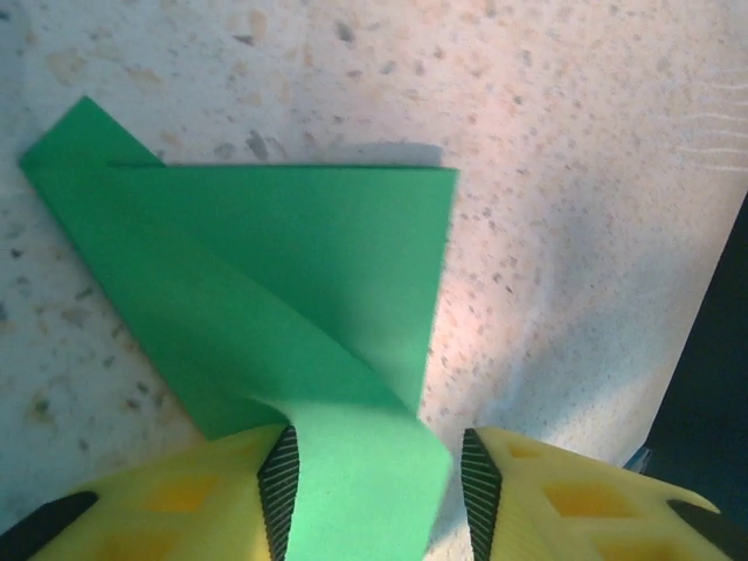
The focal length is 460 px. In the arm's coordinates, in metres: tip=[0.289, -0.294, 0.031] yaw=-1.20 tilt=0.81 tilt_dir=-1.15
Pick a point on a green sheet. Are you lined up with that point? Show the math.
Green sheet: at (274, 289)
Where the gripper would land if lowered straight down: (322, 404)
Error right in the image ~ -0.009 m
Error up in the image ~ 0.032 m
Image right, in the arm's axes = (cos(yaw), sin(yaw)) = (cos(-1.20), sin(-1.20)) = (0.362, -0.932)
Image up, in the arm's axes = (-sin(yaw), cos(yaw)) = (0.932, 0.362)
Move = error right * image right + error up * image up = -0.009 * (0.362, -0.932) + 0.032 * (0.932, 0.362) = (0.027, 0.020) m
Goal = tip + move = (0.289, -0.294) + (0.027, 0.020) = (0.316, -0.274) m
Distance to move = sqrt(0.027**2 + 0.020**2) = 0.034 m
Lined up (within 0.02 m)? 0.034 >= 0.02, so no
